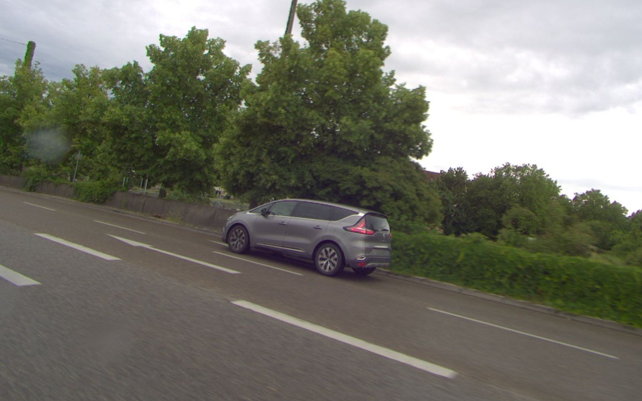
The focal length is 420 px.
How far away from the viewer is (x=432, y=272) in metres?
11.0

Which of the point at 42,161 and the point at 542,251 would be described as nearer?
the point at 542,251

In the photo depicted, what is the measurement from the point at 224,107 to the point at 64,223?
34.2 ft

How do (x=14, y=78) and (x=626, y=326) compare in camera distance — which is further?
(x=14, y=78)

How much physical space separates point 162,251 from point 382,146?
33.4 feet

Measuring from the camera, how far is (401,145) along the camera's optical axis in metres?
14.6

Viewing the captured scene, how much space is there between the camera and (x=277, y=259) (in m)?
11.5

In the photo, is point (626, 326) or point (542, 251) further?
point (542, 251)

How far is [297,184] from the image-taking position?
14644mm

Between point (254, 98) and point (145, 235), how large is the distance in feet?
18.7

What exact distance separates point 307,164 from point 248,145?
3026mm

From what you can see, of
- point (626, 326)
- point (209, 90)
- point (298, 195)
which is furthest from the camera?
point (209, 90)

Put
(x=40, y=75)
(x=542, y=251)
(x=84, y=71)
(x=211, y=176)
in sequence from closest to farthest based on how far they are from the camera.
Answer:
(x=542, y=251) → (x=211, y=176) → (x=84, y=71) → (x=40, y=75)

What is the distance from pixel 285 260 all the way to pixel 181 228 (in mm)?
7041

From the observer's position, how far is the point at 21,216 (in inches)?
493

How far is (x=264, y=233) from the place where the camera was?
10593 mm

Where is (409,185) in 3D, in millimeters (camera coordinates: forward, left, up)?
(13672, -2949, 487)

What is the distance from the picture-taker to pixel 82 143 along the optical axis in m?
27.3

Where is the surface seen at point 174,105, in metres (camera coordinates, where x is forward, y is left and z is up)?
(21.21, 7.21, 4.54)

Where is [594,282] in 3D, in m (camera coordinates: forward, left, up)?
(9.05, -6.22, -1.80)

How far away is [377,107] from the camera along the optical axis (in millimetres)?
14178

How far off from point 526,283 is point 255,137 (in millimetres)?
10058

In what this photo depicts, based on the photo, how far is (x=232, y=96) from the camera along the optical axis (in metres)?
22.8
